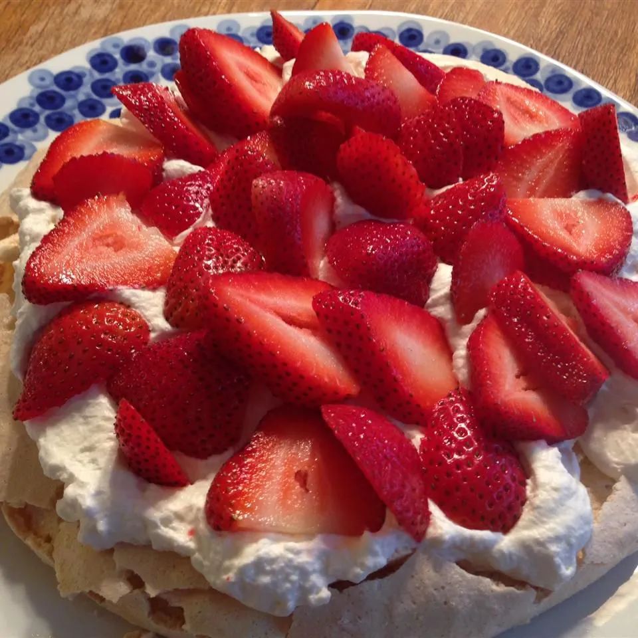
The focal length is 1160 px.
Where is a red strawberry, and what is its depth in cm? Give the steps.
Pixel: (293, 482)
Edge pixels: (214, 477), (373, 490)
Size in pixels = √((373 − 214)² + (490 − 477)²) = 160 px
Actual size ≈ 3.6 cm
Distance from the camera = focal length × actual size / size in pixels = 1160 × 3.6 / 160 = 26.1 cm
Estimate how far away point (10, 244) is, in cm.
33.6
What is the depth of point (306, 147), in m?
0.327
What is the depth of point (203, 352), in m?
0.278
